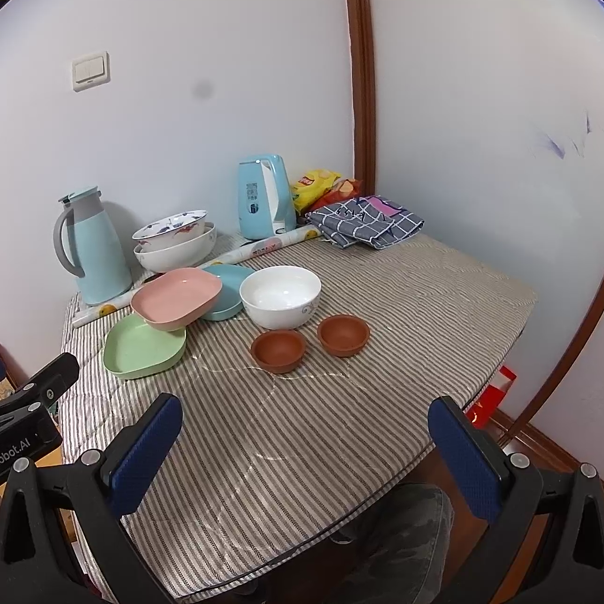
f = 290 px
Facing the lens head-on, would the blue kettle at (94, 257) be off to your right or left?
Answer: Right
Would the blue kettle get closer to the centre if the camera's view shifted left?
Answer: Yes
